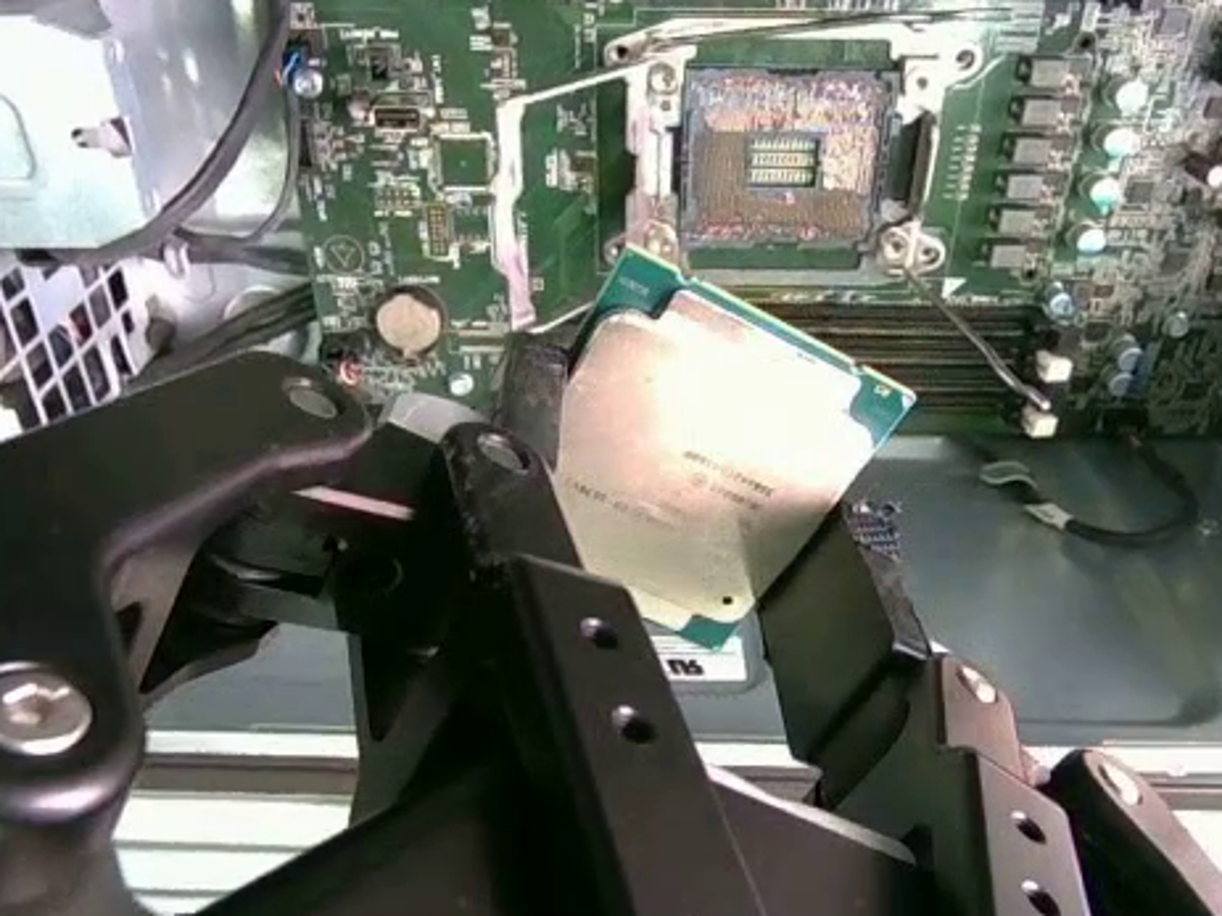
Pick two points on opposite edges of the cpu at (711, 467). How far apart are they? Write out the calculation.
True span ≈ 4.2 cm
Endpoints: (563, 388), (817, 524)
Span in pixels = sqrt((817 - 563)^2 + (524 - 388)^2) = 288 px
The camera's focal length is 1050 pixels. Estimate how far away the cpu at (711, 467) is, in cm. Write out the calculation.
Depth = focal length * true span / span in pixels = 1050 * 4.2 / 288 = 15.3 cm
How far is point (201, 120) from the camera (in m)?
0.31
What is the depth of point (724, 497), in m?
0.15
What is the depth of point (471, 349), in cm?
33.9
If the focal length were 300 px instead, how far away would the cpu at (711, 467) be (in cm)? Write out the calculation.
Depth = focal length * true span / span in pixels = 300 * 4.2 / 288 = 4.4 cm
